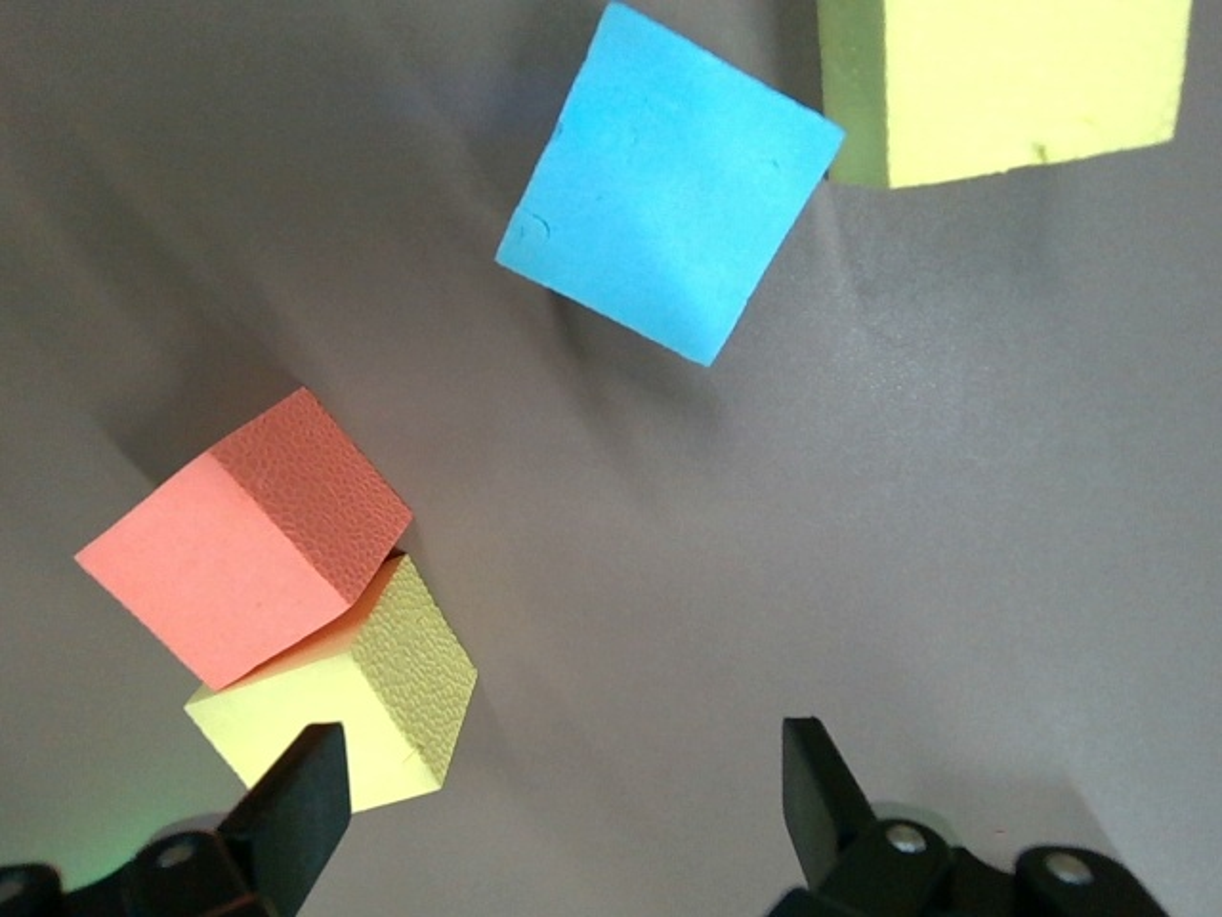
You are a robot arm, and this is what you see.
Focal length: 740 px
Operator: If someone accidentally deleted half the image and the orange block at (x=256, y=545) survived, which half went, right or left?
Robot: Right
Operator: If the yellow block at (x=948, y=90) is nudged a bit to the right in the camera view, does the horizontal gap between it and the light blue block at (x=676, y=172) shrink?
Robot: No
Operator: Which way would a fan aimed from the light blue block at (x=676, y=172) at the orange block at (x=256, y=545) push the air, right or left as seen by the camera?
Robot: Left
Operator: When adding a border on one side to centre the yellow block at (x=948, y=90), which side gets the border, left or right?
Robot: Right
